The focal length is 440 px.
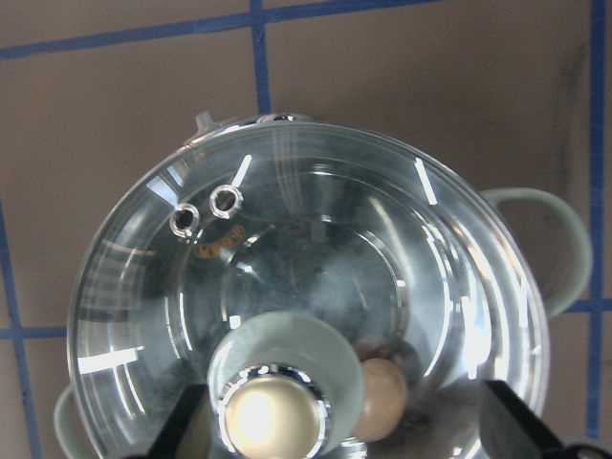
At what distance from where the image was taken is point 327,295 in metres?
0.29

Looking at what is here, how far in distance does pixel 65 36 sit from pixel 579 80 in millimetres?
383

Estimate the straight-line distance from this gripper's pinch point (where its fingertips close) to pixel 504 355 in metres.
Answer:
0.11

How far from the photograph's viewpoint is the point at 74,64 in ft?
1.13

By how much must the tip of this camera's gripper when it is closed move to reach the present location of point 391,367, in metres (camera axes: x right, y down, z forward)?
(0.039, 0.028, 0.116)

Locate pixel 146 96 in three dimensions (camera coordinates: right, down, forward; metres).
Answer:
(-0.128, -0.101, 0.342)

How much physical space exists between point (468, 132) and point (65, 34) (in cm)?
31.6

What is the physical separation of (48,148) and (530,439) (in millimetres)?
384

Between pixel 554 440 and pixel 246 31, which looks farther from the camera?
pixel 246 31

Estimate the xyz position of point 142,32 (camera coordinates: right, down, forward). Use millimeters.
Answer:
(-129, -147, 336)

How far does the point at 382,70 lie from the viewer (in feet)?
1.05

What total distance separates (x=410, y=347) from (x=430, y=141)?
14.8 cm

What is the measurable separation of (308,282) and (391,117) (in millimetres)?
137

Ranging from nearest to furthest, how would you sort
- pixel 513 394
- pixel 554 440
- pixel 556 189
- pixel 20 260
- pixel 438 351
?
pixel 554 440, pixel 513 394, pixel 438 351, pixel 556 189, pixel 20 260

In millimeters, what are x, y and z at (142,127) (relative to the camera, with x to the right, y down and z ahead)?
(-133, -78, 346)

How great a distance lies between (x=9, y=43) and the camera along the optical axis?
0.35m

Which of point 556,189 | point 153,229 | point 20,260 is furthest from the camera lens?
point 20,260

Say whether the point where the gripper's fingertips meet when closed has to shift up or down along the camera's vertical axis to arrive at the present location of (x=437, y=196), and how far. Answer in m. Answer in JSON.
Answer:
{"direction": "up", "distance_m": 0.075}

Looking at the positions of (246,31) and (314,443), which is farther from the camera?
(246,31)

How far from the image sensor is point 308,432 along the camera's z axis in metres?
0.15

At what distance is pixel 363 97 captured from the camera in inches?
12.74

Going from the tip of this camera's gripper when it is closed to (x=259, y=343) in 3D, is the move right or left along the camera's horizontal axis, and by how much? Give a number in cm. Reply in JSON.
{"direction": "left", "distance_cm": 3.2}

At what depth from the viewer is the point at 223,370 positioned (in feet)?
0.60

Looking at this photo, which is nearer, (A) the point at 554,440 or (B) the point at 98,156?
(A) the point at 554,440

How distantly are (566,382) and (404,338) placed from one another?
15.7 cm

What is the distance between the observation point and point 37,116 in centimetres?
35.5

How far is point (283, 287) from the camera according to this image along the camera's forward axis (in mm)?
285
